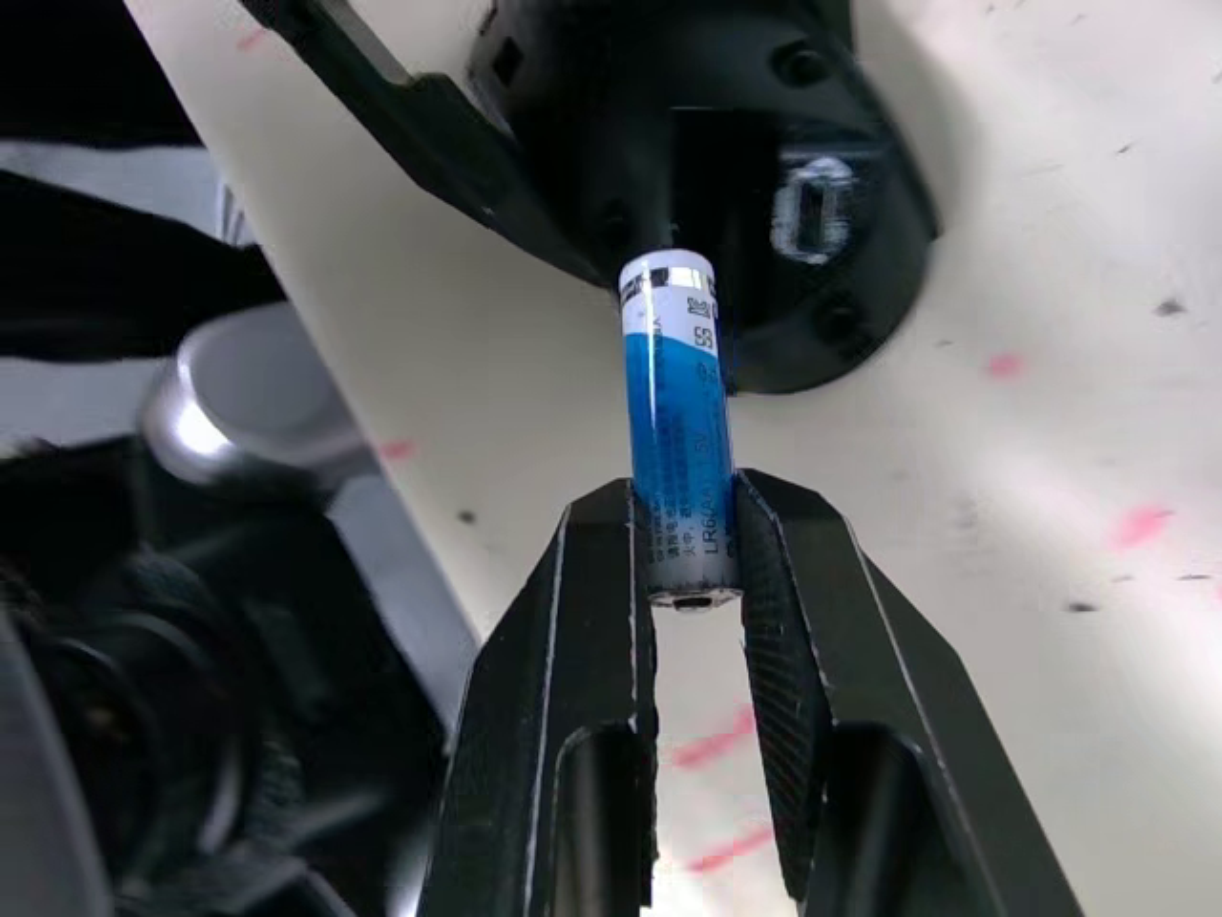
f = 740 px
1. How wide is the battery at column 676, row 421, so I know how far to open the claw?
1.3 centimetres.
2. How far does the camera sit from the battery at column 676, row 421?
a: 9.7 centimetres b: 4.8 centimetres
a: 9.7 centimetres
